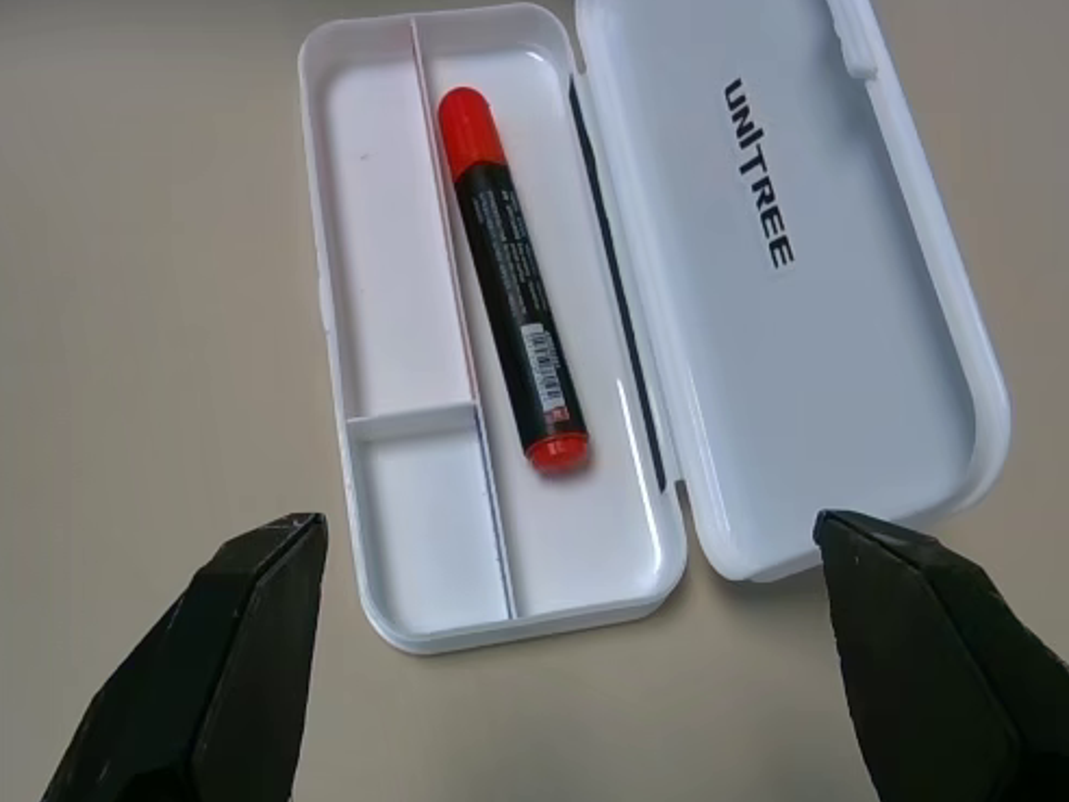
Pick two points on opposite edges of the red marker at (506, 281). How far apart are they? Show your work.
Actual size ≈ 1.6 cm
Endpoints: (482, 289), (538, 272)
Size in the image = √((538 - 482)² + (289 - 272)²) = 59 px
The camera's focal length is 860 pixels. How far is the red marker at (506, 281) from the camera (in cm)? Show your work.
Distance from the camera = focal length · actual size / size in the image = 860 · 1.6 / 59 = 23.3 cm
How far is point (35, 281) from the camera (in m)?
0.251
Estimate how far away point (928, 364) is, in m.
0.156
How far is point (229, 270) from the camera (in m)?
0.255
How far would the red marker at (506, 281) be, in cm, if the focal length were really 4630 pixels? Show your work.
Distance from the camera = focal length · actual size / size in the image = 4630 · 1.6 / 59 = 125.6 cm
